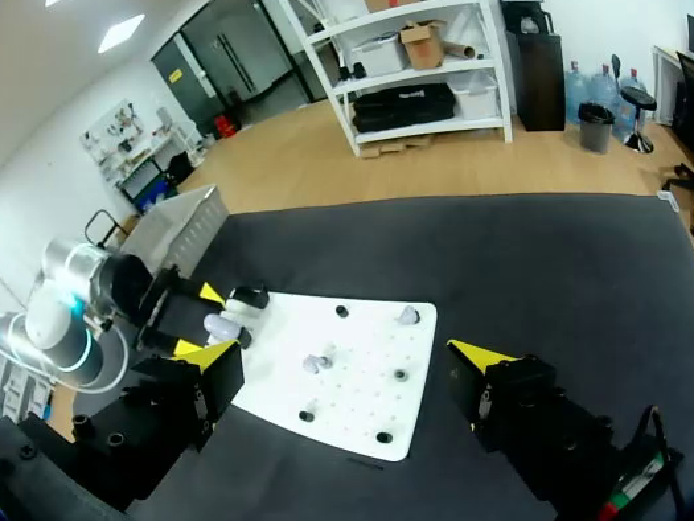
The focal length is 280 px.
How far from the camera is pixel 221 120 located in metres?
3.803

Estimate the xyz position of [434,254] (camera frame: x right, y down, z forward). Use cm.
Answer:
(10.3, -0.7, 32.1)

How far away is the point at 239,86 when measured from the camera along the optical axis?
3382 millimetres

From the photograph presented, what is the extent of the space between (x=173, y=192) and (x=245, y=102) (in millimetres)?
1748

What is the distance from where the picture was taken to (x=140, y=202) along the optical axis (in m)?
2.959

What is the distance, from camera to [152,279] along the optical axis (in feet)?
1.047

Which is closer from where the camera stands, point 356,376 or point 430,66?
point 356,376

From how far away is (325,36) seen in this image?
131.2 cm

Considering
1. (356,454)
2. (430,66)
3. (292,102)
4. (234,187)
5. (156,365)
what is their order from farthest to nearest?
1. (292,102)
2. (234,187)
3. (430,66)
4. (356,454)
5. (156,365)

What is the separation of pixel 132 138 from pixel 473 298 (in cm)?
443.4

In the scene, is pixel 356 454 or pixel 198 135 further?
pixel 198 135

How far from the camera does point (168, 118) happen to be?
10.788ft

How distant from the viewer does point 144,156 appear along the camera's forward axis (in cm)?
294.3

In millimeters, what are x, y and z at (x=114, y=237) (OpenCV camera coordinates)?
(-3081, -261, 2747)

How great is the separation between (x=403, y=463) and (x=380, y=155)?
2002 millimetres

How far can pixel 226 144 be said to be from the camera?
3945 millimetres

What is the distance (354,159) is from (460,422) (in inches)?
81.09

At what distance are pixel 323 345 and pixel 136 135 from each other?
14.348ft

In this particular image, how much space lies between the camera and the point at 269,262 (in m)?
0.432

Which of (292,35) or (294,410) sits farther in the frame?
(292,35)

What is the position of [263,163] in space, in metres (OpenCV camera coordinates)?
(-0.874, -1.005, 2.709)

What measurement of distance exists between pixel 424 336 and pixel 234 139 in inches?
181.81

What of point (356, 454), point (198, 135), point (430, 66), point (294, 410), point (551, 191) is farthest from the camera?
point (198, 135)
